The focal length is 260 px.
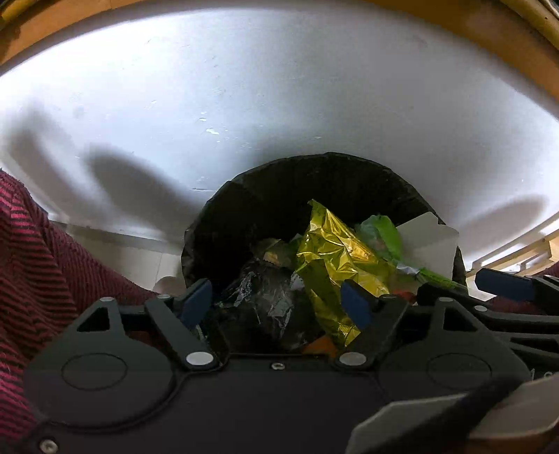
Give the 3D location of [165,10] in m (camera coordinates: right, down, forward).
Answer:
(-0.088, -0.165, 0.141)

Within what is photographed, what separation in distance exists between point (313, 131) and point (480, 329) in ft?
0.77

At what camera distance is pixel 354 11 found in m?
0.14

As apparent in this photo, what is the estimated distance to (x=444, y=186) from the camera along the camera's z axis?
295 mm

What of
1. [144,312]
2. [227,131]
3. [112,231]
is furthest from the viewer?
[112,231]

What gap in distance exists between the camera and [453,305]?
0.263 ft

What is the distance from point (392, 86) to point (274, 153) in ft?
0.50

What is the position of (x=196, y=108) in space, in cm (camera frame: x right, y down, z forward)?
(-8.3, -11.5, 24.1)

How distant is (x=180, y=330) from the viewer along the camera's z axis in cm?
7.2

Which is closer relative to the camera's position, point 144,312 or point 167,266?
point 144,312

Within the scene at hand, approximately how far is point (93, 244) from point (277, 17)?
0.70 m

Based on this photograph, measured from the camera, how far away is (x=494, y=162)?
0.23 metres

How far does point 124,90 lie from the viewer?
0.712 ft

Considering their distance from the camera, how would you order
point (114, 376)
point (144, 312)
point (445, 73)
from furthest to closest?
point (445, 73) > point (144, 312) > point (114, 376)

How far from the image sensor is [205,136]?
278mm

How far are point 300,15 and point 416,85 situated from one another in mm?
115

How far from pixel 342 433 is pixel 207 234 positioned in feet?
0.71

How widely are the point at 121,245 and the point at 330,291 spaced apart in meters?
0.58

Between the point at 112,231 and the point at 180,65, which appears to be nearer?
the point at 180,65

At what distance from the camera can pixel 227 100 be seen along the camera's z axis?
0.755 ft

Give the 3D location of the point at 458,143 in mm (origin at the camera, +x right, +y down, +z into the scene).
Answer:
(198, -85, 228)

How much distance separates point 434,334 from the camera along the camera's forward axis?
63mm

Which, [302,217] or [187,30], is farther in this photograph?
[302,217]
